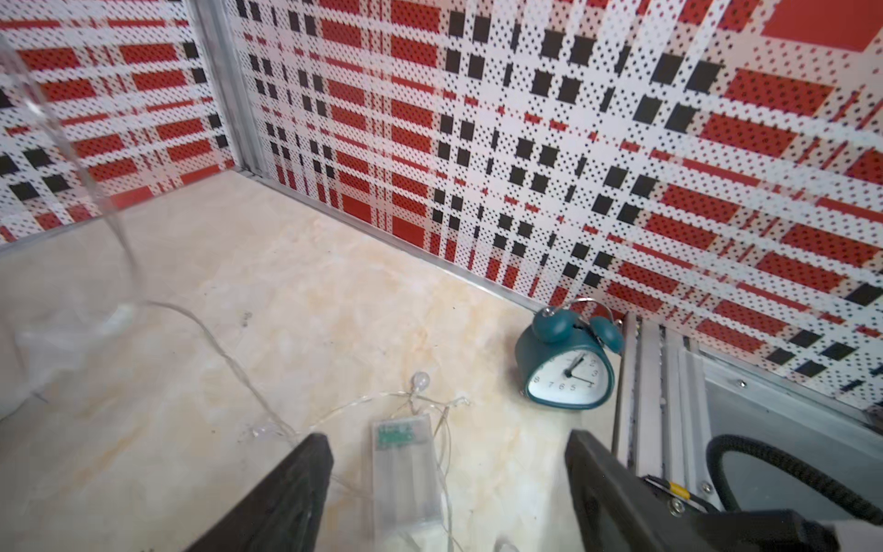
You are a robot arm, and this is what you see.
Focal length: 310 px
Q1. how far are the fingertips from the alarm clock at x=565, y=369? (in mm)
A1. roughly 226 mm

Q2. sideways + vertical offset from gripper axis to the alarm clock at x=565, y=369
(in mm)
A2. right: 111 mm, down: 117 mm

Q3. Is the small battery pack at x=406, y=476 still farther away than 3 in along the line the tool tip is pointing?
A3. yes

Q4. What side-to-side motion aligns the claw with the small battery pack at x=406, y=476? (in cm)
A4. left: 3.3 cm

